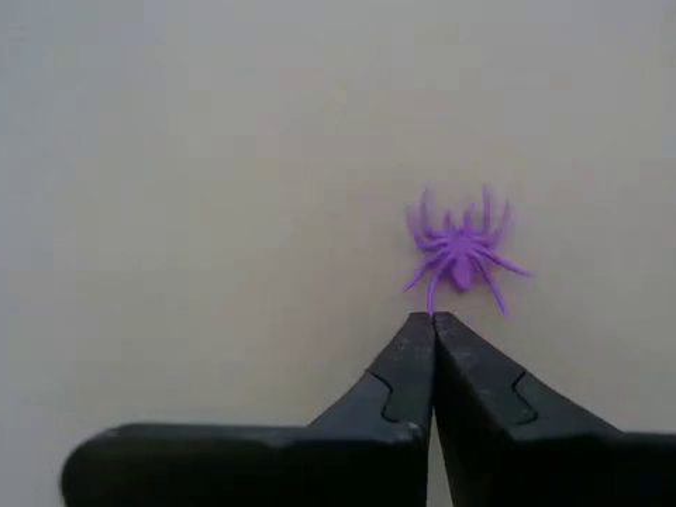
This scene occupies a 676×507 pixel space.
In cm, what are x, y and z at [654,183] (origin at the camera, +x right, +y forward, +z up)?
(8.3, 11.4, 1.8)

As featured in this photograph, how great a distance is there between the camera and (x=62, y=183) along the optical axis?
115 mm

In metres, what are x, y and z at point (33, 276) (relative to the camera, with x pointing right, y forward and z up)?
(-0.070, 0.110, -0.005)

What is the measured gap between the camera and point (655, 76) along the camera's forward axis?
11.9cm

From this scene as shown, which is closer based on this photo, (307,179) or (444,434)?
(444,434)

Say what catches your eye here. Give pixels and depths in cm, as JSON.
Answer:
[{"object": "purple plastic spider", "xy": [461, 254], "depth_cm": 11.2}]

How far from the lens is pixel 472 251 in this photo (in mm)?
112

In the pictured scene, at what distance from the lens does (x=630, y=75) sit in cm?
11.9

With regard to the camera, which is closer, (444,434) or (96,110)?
(444,434)

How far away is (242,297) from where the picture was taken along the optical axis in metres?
0.108

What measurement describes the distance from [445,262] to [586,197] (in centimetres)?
4.1

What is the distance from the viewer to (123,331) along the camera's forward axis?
0.350ft

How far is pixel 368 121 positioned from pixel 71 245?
7.7cm

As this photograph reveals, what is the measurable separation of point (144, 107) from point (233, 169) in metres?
0.029

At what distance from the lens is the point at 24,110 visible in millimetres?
121

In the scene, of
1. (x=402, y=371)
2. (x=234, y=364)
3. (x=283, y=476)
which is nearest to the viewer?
(x=283, y=476)

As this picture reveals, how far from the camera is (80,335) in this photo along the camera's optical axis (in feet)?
0.350

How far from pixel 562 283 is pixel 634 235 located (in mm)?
24
